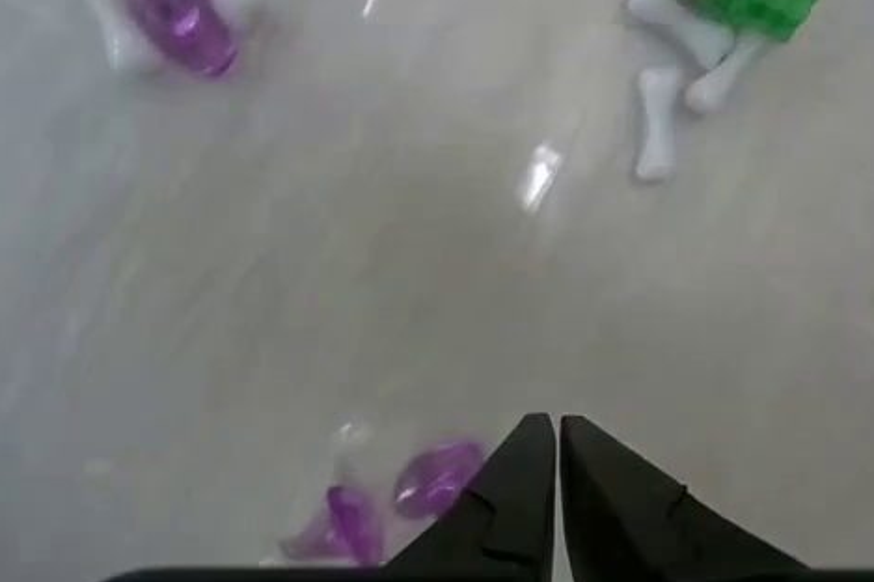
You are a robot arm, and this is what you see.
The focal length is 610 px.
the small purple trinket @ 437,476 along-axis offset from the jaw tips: 3 centimeters
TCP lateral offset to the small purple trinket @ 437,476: Left 3 centimeters
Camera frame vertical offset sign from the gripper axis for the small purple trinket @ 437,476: Down
